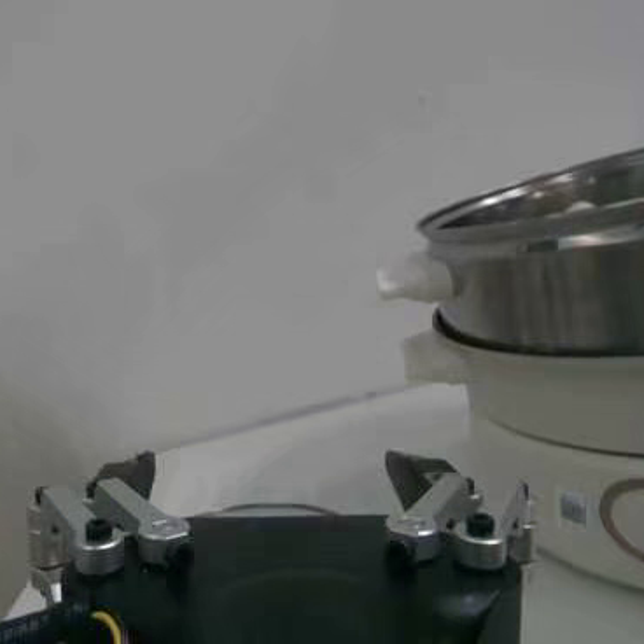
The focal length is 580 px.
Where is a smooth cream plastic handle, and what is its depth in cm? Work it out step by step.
Position in the image: (417, 279)
Edges: (378, 276), (452, 276)
Size in the image = 452 - 378 = 74 px
Actual size: about 4.8 cm
Distance from the camera = focal length * actual size / size in the image = 580 * 4.8 / 74 = 37.6 cm
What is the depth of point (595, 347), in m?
0.285
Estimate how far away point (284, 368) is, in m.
0.728
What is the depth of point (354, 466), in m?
0.564
